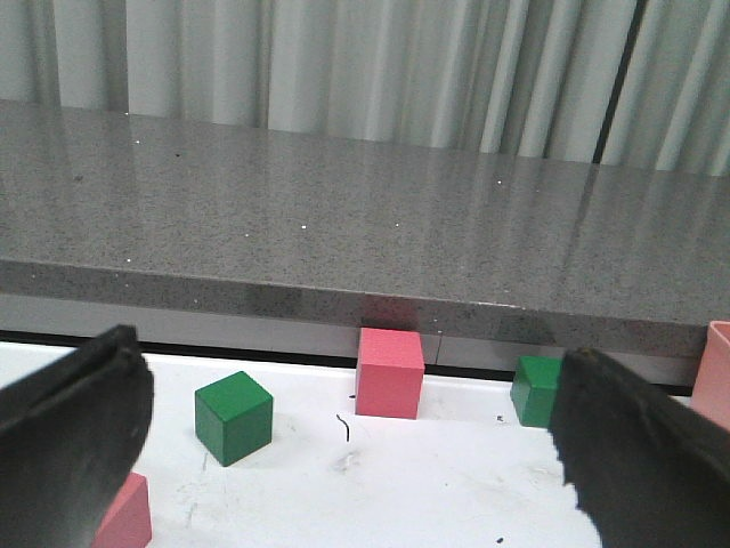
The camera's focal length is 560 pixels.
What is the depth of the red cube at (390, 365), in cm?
53.4
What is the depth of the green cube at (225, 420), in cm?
49.4
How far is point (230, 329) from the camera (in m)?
0.587
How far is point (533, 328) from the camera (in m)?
0.575
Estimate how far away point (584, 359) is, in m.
0.090
